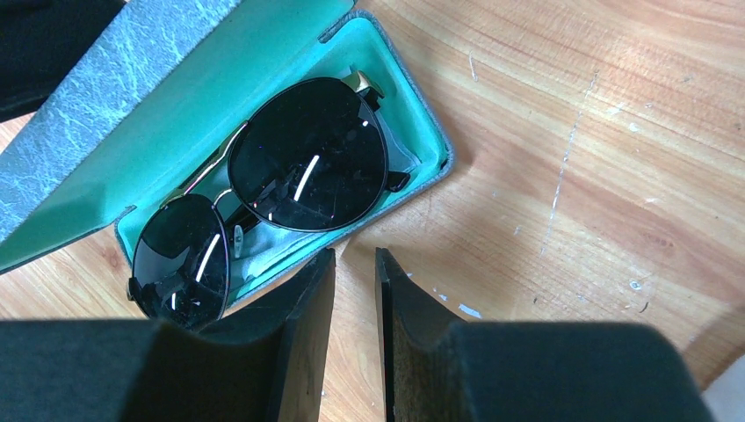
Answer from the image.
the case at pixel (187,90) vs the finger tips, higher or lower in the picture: Higher.
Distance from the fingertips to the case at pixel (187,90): 0.082 metres.
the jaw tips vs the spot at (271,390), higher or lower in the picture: Higher.
